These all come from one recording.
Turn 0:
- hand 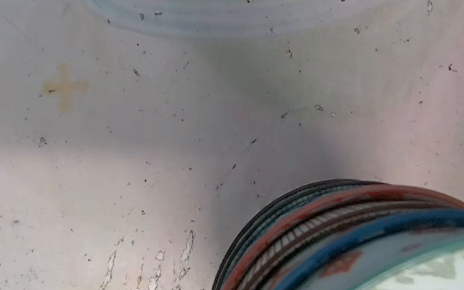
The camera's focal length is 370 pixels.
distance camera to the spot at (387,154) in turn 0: 22.4 cm
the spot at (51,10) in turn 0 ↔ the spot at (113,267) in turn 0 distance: 13.7 cm
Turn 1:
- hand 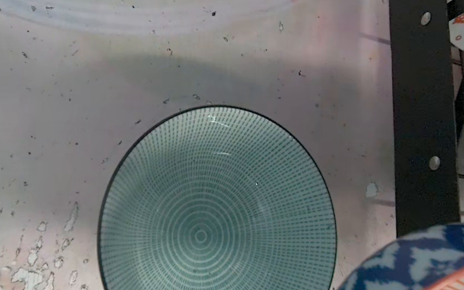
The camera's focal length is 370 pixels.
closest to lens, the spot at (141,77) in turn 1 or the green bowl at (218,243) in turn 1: The green bowl at (218,243) in turn 1
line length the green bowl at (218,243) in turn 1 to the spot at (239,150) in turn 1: 5.4 cm
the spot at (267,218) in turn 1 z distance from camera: 20.9 cm
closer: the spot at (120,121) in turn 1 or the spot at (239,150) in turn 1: The spot at (239,150) in turn 1
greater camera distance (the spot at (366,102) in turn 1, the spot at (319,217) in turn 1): The spot at (366,102) in turn 1
